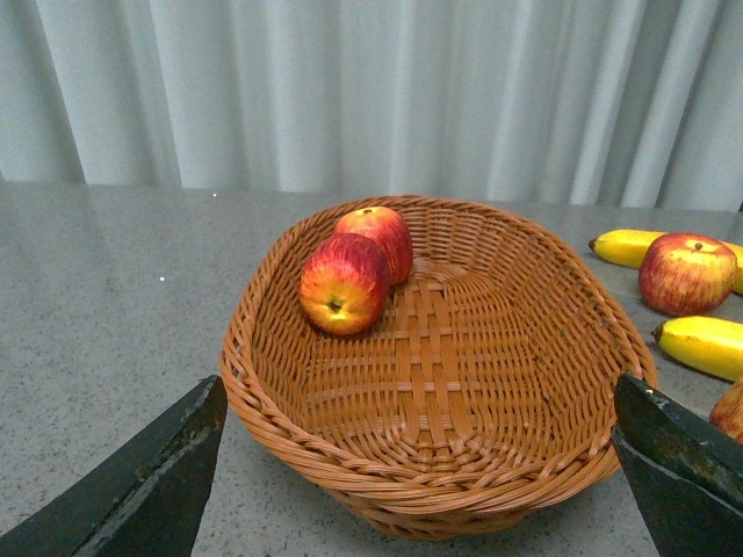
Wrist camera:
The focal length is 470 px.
How far to go forward till I'm level with the apple basket at (441, 489)? Tell me briefly. Answer: About 0.035 meters.
Give me the in-plane correction for aiming the gripper at the woven brown wicker basket at (430, 511). Tell me briefly. Answer: Correction is 0.013 meters right and 0.087 meters down.
Can you confirm the jaws are lined up with the apple basket at (441, 489) to within 0.036 meters? Answer: No
What depth does the camera see the woven brown wicker basket at (430, 511) at? Tell me briefly. Answer: The camera is 0.169 meters from the woven brown wicker basket at (430, 511).
